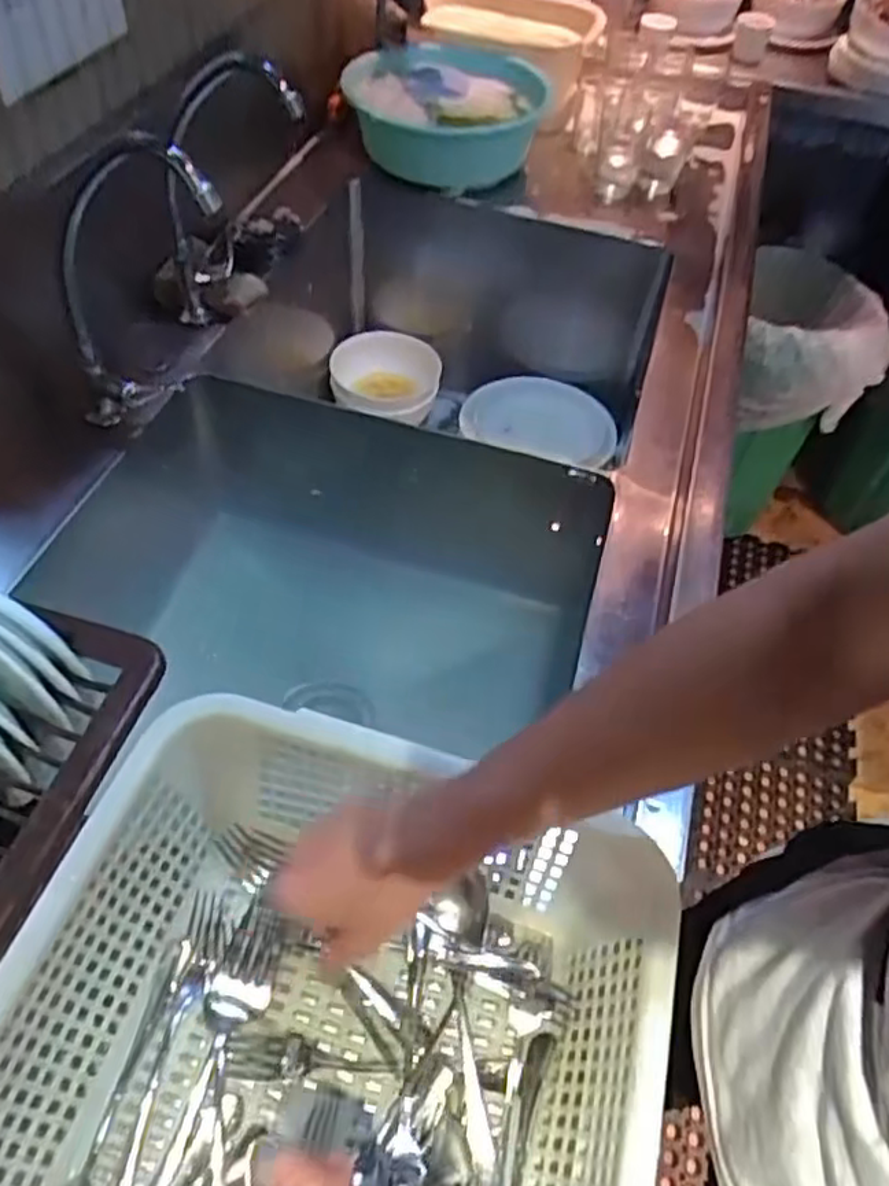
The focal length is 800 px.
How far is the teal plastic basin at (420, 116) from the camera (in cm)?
118.6
